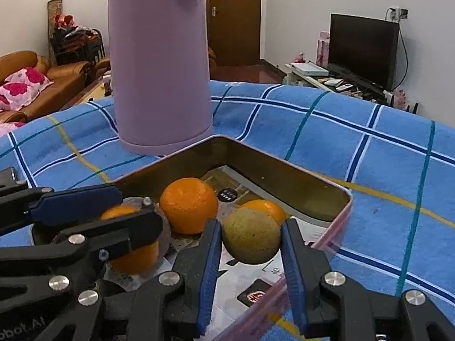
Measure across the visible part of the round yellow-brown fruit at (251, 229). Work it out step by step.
Real size ≈ 2.4 cm
Opposite edges: (251, 209), (251, 264)
Size in pixels = 264 - 209 = 55 px
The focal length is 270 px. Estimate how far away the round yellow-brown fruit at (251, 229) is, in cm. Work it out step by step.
Depth = focal length × real size / size in pixels = 270 × 2.4 / 55 = 11.8 cm
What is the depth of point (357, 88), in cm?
170.1
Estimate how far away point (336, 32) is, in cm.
190.7
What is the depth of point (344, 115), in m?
0.32
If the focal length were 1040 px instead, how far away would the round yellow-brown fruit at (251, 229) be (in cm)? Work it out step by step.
Depth = focal length × real size / size in pixels = 1040 × 2.4 / 55 = 45.4 cm
